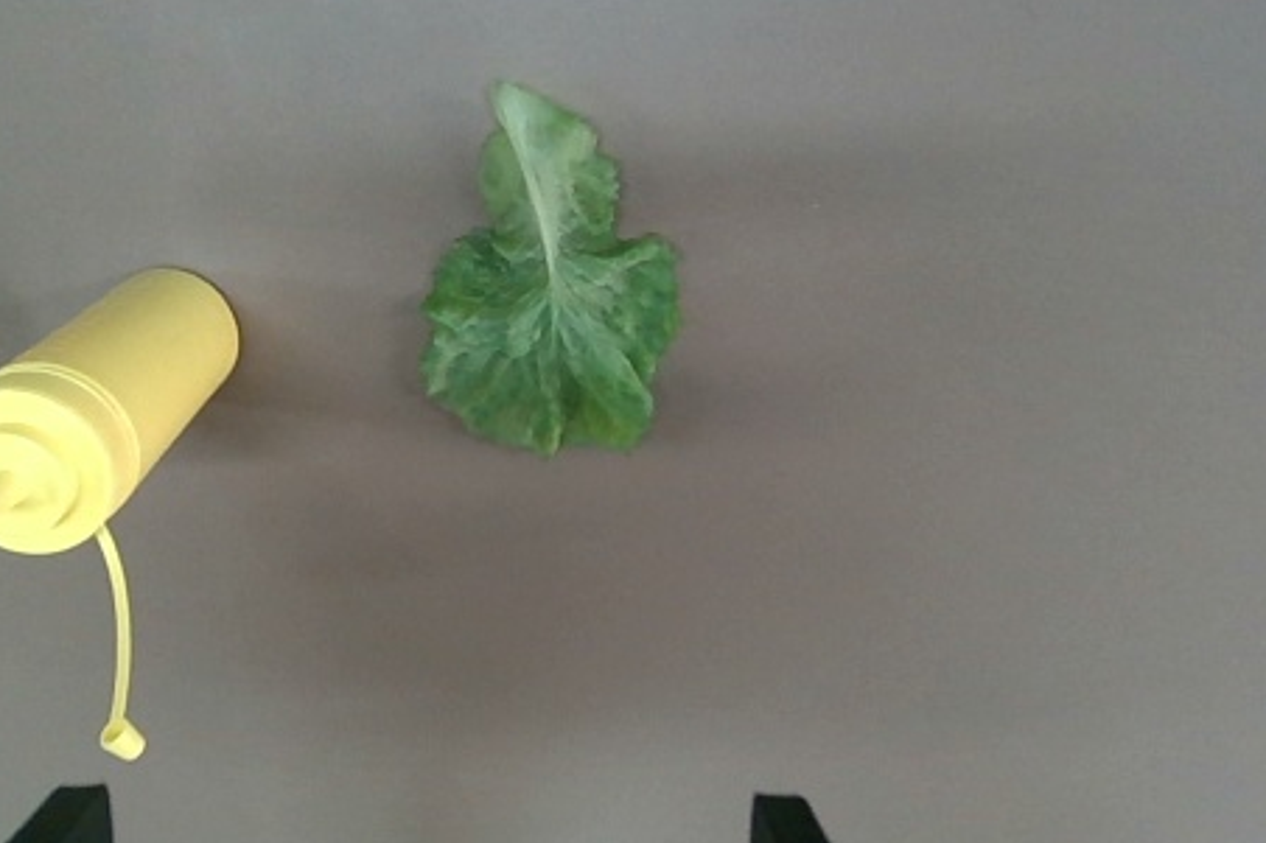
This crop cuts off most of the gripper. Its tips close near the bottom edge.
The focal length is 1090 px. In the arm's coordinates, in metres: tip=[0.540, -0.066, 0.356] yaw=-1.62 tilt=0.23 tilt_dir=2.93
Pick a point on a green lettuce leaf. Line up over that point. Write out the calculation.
Green lettuce leaf: at (553, 312)
Going straight down, the gripper lands at: (510, 292)
Error right in the picture: about 0.018 m
Error up in the picture: about -0.008 m
Picture right, in the arm's axes = (cos(yaw), sin(yaw)) = (cos(-1.62), sin(-1.62)) = (-0.049, -0.999)
Picture up, in the arm's axes = (-sin(yaw), cos(yaw)) = (0.999, -0.049)
Move = error right * picture right + error up * picture up = 0.018 * (-0.049, -0.999) + (-0.008) * (0.999, -0.049) = (-0.009, -0.018) m
Target = tip + move = (0.540, -0.066) + (-0.009, -0.018) = (0.531, -0.084) m
Distance to move = sqrt((-0.009)^2 + (-0.018)^2) = 0.02012 m
Already lined up (within 0.02 m)? 0.02012 >= 0.02, so no
